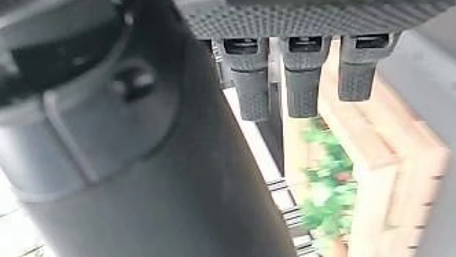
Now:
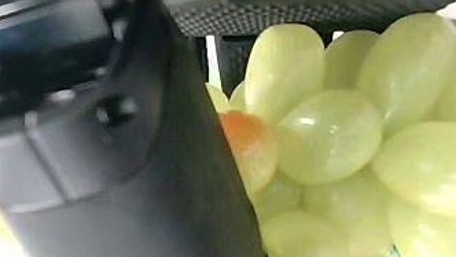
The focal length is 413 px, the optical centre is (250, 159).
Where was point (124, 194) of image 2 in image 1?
moved
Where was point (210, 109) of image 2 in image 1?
moved
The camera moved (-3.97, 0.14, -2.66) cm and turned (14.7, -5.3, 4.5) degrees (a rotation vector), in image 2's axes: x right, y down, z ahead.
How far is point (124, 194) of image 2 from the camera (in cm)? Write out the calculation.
Match in image 1: it moved, so can't triangulate
Estimated depth ≈ 5.5 cm
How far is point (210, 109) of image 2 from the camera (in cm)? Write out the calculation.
Match in image 1: it moved, so can't triangulate
Estimated depth ≈ 6.7 cm
